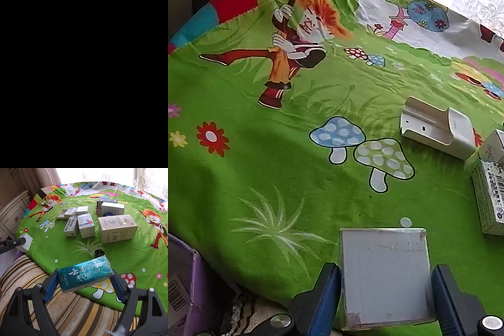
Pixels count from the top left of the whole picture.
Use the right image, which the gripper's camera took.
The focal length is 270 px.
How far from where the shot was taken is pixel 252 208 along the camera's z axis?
19.3 centimetres

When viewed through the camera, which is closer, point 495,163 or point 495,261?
point 495,261

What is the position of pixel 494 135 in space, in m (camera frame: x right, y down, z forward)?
(0.172, -0.041, 0.260)

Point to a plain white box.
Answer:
(384, 277)

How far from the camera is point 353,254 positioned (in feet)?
0.365

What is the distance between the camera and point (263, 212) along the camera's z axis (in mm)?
194

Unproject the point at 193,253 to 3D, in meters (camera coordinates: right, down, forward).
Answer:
(-0.099, 0.053, 0.159)

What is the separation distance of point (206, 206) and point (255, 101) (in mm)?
128

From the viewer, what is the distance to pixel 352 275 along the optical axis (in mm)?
105

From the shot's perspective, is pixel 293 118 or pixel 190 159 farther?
pixel 293 118

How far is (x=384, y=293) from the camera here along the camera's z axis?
3.96 inches

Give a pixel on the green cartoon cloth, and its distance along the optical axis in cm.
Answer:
[267,168], 21.8 cm

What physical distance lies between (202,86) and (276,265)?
18.0 centimetres

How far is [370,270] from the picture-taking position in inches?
4.20

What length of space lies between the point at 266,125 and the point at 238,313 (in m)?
0.160

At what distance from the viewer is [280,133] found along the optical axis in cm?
24.1

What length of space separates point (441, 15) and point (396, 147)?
0.441 metres

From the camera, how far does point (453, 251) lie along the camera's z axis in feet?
0.662

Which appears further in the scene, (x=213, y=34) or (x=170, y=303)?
(x=213, y=34)
